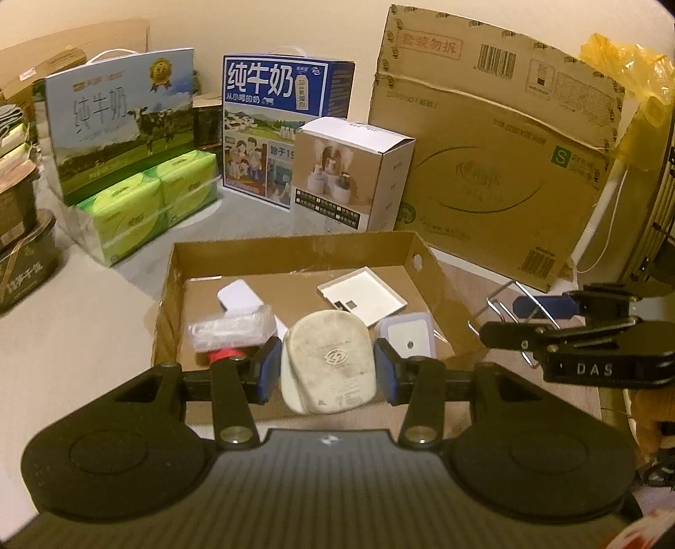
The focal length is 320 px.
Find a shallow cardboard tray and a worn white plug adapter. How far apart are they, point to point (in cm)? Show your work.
Shallow cardboard tray: pixel (165, 304), depth ≈ 28.4 cm
Worn white plug adapter: pixel (329, 368), depth ≈ 13.2 cm
Offset across the image ≈ 16.5 cm
Depth offset = 28.4 − 13.2 = 15.2 cm
Distance = √(offset across the image² + depth offset²) = √(16.5² + 15.2²) = 22.4 cm
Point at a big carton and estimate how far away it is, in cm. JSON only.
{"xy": [485, 169], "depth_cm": 42.0}
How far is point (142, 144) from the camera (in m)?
0.417
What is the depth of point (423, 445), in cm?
5.7
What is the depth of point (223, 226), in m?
0.506
